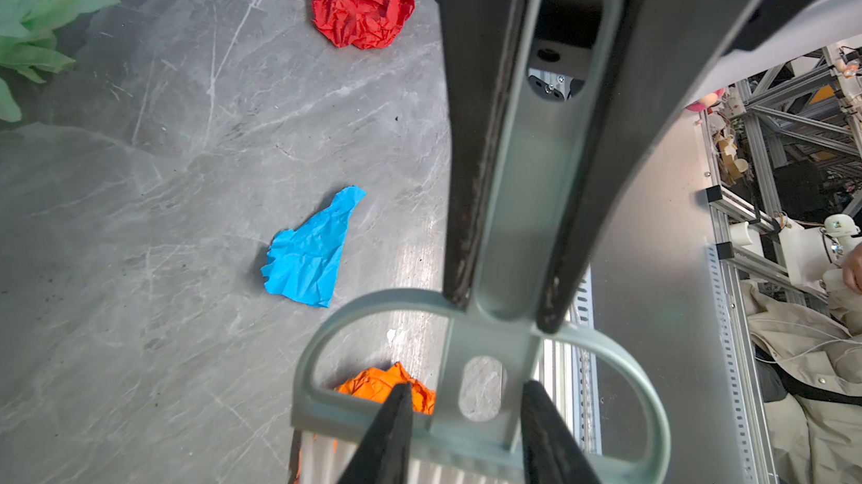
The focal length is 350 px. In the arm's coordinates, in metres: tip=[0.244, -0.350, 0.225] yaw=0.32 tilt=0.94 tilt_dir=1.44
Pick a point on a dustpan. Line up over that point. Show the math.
Dustpan: pixel (467, 479)
Spot straight below the gripper: (456, 401)
Error right in the image ≈ 0.008 m
Error up in the image ≈ -0.021 m
Image right, in the arm's axes = (cos(yaw), sin(yaw)) = (cos(0.32), sin(0.32)) = (0.949, 0.315)
Image up, in the arm's axes = (-sin(yaw), cos(yaw)) = (-0.315, 0.949)
Move = error right × image right + error up × image up = 0.008 × (0.949, 0.315) + (-0.021) × (-0.315, 0.949) = (0.014, -0.017) m
Target = tip + move = (0.244, -0.350) + (0.014, -0.017) = (0.258, -0.367) m
Distance to move = √(0.014² + (-0.017)²) = 0.022 m
Already lined up (within 0.02 m)? 0.022 ≥ 0.02, so no
